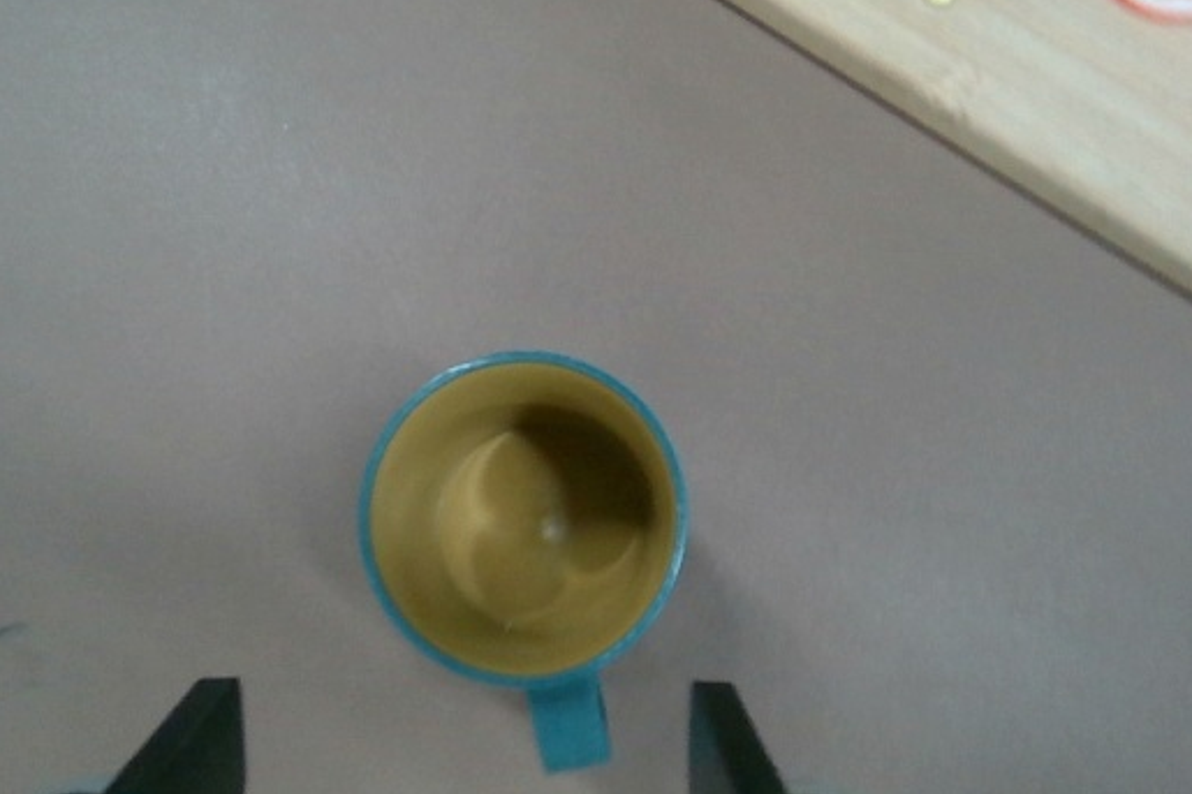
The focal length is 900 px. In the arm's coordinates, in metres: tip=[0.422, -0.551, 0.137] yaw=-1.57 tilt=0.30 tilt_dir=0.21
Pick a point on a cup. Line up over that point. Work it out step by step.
Cup: pixel (521, 498)
Going straight down, the gripper lands at: (522, 675)
Offset right in the picture ≈ 0.002 m
Offset up in the picture ≈ 0.060 m
Picture right, in the arm's axes = (cos(yaw), sin(yaw)) = (cos(-1.57), sin(-1.57)) = (0.001, -1.000)
Picture up, in the arm's axes = (-sin(yaw), cos(yaw)) = (1.000, 0.001)
Move = offset right × picture right + offset up × picture up = 0.002 × (0.001, -1.000) + 0.060 × (1.000, 0.001) = (0.060, -0.002) m
Target = tip + move = (0.422, -0.551) + (0.060, -0.002) = (0.482, -0.553) m
Distance to move = √(0.060² + (-0.002)²) = 0.060 m
Already lined up (within 0.02 m)? 0.060 ≥ 0.02, so no
